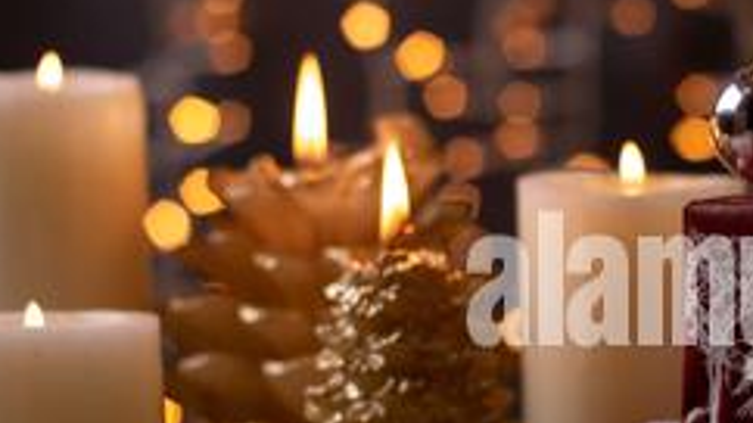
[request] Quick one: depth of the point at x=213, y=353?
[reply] Roughly 139 centimetres.
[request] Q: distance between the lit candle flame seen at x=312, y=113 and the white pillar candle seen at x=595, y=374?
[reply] Roughly 16 centimetres.
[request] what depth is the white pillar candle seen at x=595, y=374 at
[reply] Roughly 133 centimetres.
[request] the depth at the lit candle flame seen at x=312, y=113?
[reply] Roughly 141 centimetres.
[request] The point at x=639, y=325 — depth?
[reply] Roughly 132 centimetres.
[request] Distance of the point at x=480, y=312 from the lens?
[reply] Roughly 128 centimetres.
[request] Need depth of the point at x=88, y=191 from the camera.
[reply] Roughly 138 centimetres.
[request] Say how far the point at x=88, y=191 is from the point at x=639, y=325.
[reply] Roughly 21 centimetres.
